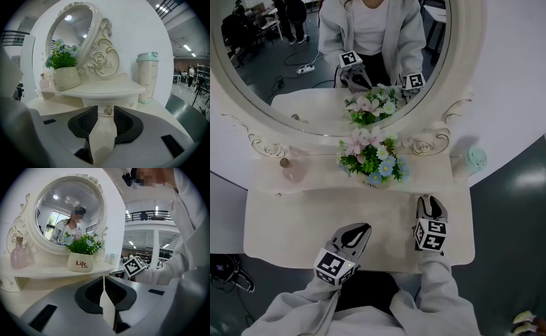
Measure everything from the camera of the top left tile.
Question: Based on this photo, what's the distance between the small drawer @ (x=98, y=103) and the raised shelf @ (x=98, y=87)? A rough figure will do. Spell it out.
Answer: five centimetres

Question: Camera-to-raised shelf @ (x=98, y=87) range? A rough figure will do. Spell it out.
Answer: fourteen centimetres

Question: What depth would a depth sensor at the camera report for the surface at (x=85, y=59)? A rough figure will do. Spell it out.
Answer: twenty-one centimetres

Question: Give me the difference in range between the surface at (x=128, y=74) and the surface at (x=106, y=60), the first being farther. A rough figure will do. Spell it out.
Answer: five centimetres

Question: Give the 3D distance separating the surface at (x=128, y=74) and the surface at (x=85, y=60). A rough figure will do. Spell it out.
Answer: twenty-two centimetres

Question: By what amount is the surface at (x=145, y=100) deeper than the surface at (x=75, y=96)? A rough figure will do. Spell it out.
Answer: four centimetres

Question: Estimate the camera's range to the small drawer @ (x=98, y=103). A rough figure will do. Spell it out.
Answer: thirteen centimetres

